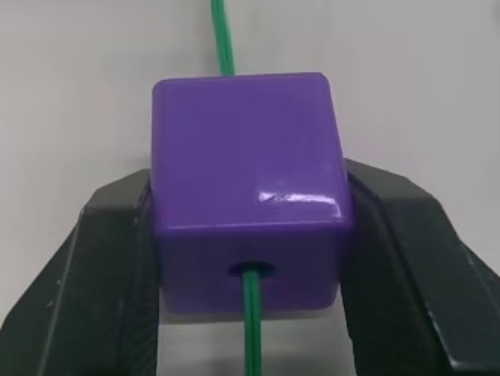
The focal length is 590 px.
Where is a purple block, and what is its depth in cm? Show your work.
Pixel: (250, 188)
Endpoints: (154, 198), (347, 189)
Size in the image = √((347 − 154)² + (198 − 189)²) = 193 px
Real size ≈ 2.7 cm
Depth = focal length × real size / size in the image = 590 × 2.7 / 193 = 8.3 cm
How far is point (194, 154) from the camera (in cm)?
8.6
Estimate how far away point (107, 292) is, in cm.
6.6
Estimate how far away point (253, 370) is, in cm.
9.1
